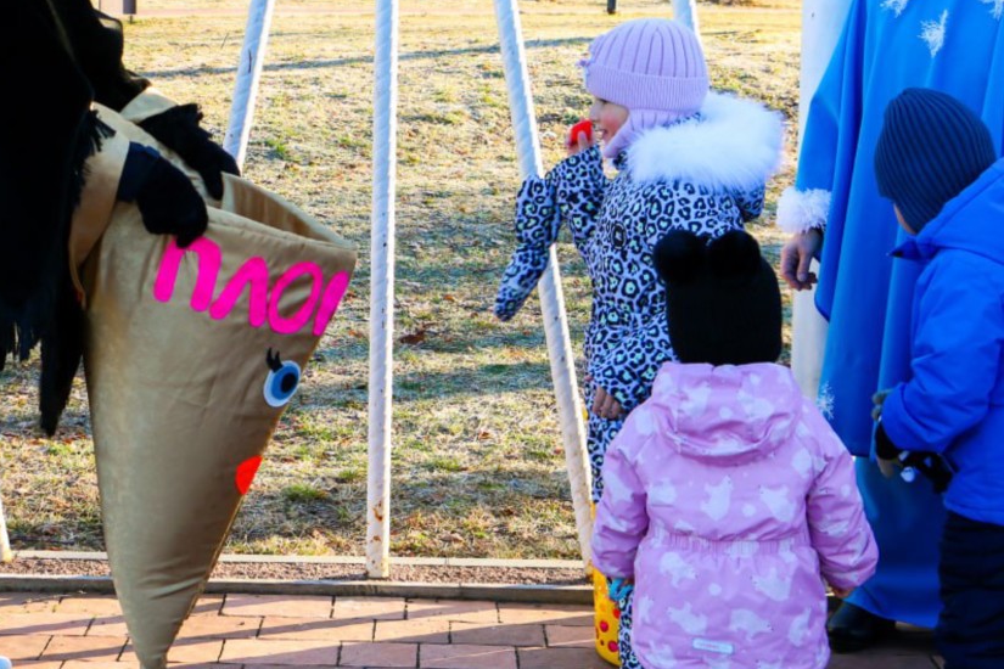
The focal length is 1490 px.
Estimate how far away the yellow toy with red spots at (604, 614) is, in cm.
294.5
